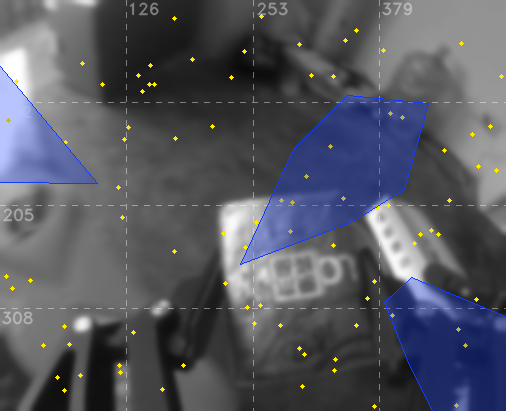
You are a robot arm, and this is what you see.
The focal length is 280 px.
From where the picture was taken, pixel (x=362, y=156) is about 99.5 cm away.
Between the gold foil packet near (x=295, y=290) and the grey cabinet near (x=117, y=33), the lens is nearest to the gold foil packet.
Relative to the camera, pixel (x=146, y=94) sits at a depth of 93.0 cm.
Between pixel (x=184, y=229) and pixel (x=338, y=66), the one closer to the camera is pixel (x=184, y=229).
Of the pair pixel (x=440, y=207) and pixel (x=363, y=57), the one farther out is pixel (x=363, y=57).
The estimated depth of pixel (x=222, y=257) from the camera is 10.8 cm.
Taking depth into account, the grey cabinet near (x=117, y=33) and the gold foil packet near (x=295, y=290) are 96.2 cm apart.
